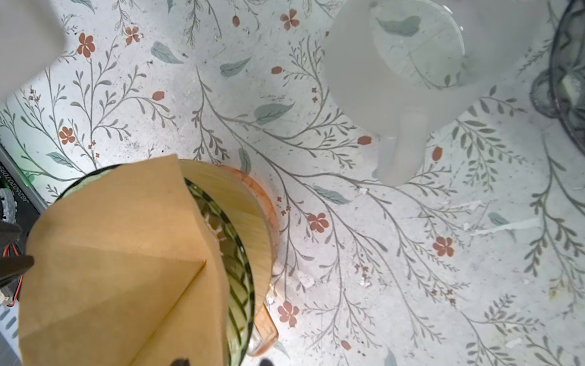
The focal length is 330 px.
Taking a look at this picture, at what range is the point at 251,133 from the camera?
0.265 m

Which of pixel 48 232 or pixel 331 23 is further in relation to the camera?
pixel 331 23

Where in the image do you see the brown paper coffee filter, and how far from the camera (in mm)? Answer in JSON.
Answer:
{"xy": [114, 284], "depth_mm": 126}

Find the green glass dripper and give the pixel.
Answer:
[239,279]

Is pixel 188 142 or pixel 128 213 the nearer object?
pixel 128 213

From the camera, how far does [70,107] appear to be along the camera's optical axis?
0.267m

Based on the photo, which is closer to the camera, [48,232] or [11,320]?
[48,232]

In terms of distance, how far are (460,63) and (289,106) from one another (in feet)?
0.388

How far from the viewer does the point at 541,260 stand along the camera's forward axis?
0.867 feet

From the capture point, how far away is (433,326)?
26.9 centimetres

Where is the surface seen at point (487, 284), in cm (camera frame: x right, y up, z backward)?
(13.2, -6.7, -26.6)

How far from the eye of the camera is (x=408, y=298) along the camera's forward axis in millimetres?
268

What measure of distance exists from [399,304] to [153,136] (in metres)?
0.232

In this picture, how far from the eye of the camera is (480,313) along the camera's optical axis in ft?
0.877

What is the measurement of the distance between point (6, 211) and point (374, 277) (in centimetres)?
32.6

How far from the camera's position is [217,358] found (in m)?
0.111

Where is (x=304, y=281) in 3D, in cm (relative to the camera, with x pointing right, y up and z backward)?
(0.6, -7.3, -27.0)

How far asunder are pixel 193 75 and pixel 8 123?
0.192 metres

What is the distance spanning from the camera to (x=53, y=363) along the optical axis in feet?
0.351

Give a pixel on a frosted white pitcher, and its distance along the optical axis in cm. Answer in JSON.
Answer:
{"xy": [426, 44], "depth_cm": 25.8}
